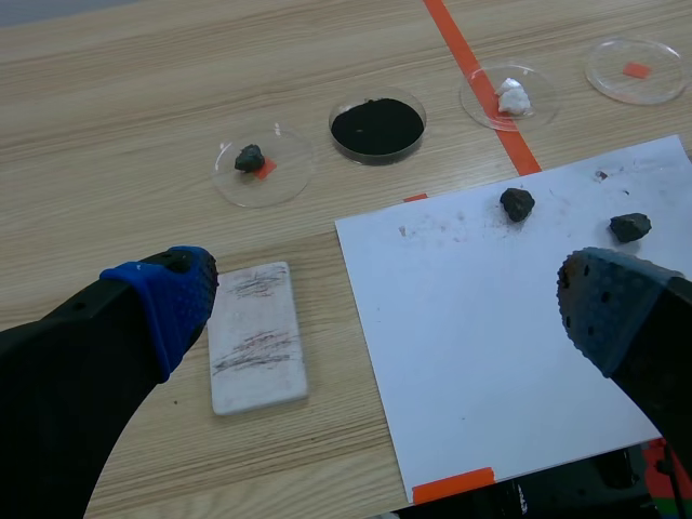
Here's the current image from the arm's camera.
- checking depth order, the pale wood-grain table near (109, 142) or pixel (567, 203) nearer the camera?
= pixel (567, 203)
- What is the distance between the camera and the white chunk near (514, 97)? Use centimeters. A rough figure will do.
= 38
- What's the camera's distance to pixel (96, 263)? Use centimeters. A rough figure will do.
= 34
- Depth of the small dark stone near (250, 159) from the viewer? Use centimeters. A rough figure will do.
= 36
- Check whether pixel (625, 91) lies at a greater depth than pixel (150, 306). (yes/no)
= Yes
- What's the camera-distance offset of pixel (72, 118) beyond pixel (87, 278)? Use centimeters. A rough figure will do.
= 9
